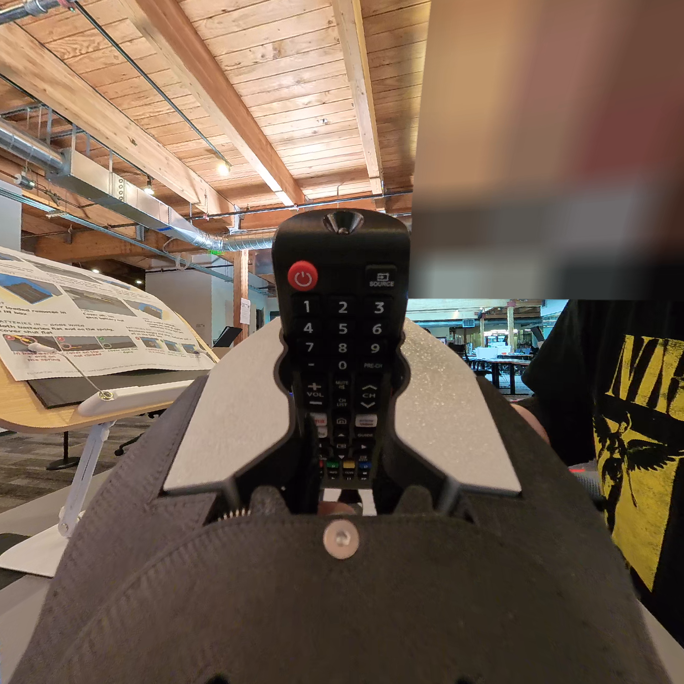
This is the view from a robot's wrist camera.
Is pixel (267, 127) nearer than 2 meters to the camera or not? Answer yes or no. no
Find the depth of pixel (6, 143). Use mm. 2324 millimeters
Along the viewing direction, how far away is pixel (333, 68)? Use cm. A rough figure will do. 250 centimeters
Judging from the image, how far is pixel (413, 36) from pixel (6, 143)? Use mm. 3372 millimeters
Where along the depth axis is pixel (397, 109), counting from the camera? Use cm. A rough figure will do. 292 centimeters
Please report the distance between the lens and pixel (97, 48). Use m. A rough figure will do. 2.33 meters
